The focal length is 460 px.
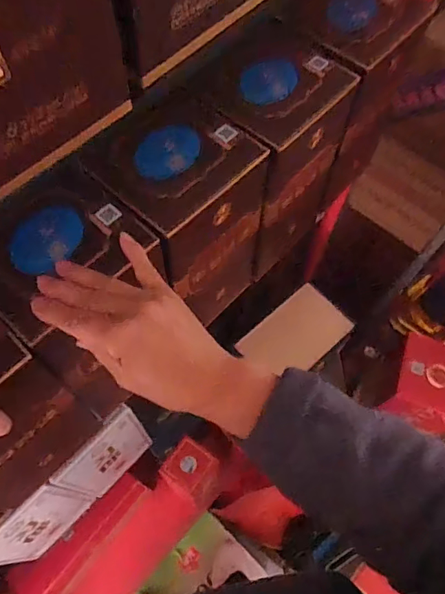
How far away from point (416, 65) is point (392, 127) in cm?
16.3

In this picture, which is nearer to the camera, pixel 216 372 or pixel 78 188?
pixel 216 372

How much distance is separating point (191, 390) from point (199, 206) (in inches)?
6.23

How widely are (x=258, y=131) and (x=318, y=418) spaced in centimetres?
26.0

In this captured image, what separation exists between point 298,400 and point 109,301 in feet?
0.47

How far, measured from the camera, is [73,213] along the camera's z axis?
0.38m

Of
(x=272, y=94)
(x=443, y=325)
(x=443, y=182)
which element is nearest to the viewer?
(x=272, y=94)

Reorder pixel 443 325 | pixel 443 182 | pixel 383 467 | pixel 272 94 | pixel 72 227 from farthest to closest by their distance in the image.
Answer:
pixel 443 182
pixel 443 325
pixel 272 94
pixel 72 227
pixel 383 467

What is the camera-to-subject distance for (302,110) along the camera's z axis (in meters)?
0.43

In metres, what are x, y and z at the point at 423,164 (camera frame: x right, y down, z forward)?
(0.560, -0.368, 1.300)

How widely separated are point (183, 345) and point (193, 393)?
33 mm

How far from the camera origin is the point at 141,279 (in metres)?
0.34

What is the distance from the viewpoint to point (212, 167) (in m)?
0.40

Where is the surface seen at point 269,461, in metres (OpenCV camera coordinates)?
(0.031, 0.108, 0.305)

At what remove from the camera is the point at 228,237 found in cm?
46.8

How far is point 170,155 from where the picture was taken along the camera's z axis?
403 millimetres

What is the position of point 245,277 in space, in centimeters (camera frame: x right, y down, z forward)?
(3.0, -2.5, 60.2)

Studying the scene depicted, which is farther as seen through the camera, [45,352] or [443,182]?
[443,182]

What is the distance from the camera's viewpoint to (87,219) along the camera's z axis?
0.37 meters

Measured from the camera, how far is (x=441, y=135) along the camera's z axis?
1.23m

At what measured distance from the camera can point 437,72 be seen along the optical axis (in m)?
1.16

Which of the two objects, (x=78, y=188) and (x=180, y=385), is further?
(x=78, y=188)

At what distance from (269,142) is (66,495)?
0.57 m
